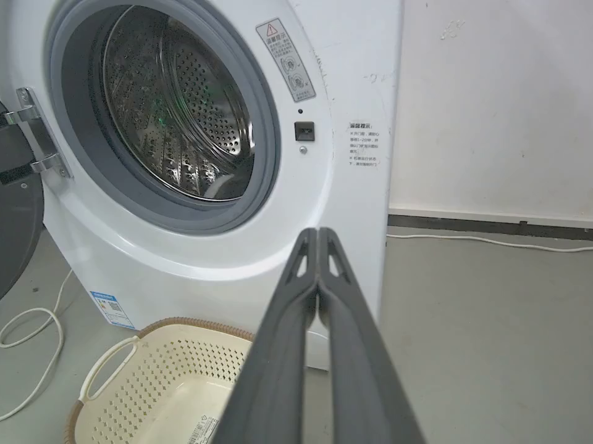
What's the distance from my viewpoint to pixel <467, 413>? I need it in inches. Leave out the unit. 20.6
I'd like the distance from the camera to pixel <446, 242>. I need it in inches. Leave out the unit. 36.4
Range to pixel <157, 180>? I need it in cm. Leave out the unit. 61.4
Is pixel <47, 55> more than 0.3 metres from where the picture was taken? Yes
